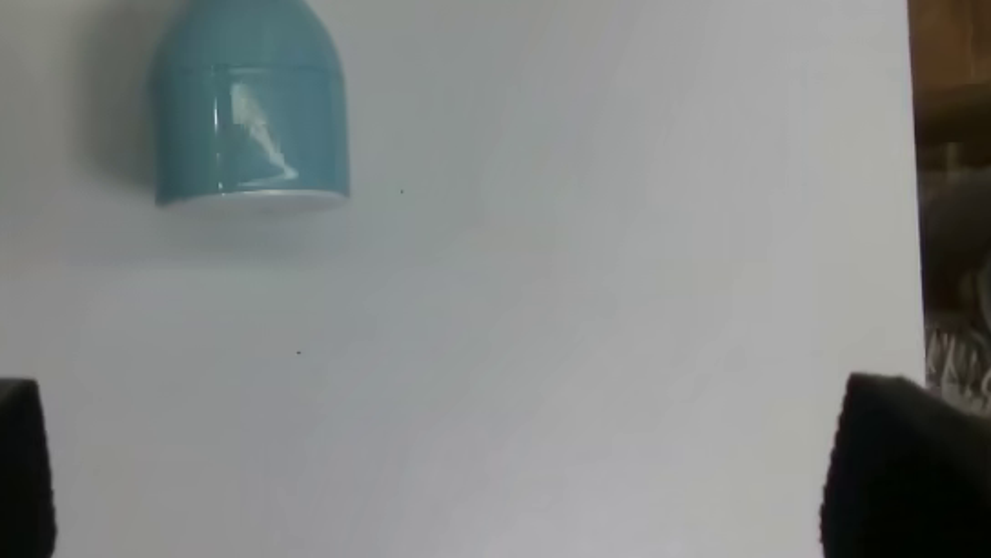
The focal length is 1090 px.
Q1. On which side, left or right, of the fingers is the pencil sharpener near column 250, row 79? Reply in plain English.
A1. I'm going with left.

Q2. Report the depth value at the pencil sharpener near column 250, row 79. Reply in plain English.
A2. It's roughly 319 mm from the lens.

